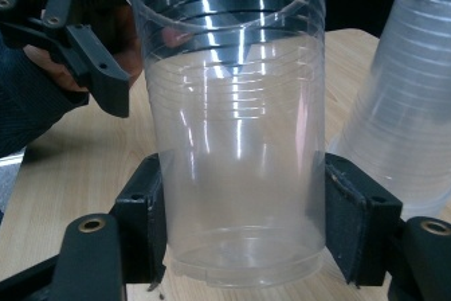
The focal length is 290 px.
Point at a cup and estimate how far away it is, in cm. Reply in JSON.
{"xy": [232, 51], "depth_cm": 7.3}
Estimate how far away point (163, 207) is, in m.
0.08
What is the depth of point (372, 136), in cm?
14.6
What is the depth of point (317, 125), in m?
0.08
